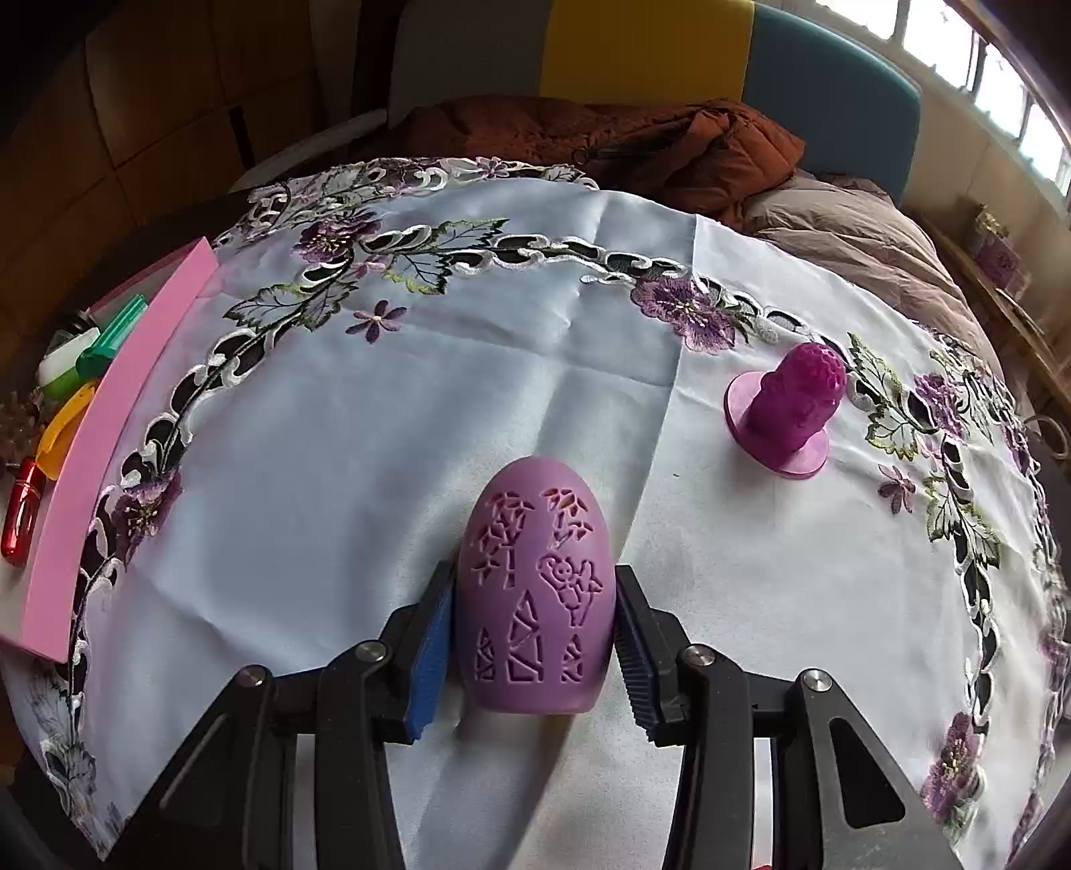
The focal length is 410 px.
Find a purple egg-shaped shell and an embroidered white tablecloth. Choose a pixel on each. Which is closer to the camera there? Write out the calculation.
Purple egg-shaped shell: pixel (535, 595), depth ≈ 9.7 cm
Embroidered white tablecloth: pixel (401, 415), depth ≈ 14.9 cm
Comparison: 9.7 < 14.9
Closer to the camera: purple egg-shaped shell
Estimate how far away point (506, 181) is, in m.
0.27
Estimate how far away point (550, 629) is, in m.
0.09
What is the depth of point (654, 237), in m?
0.23
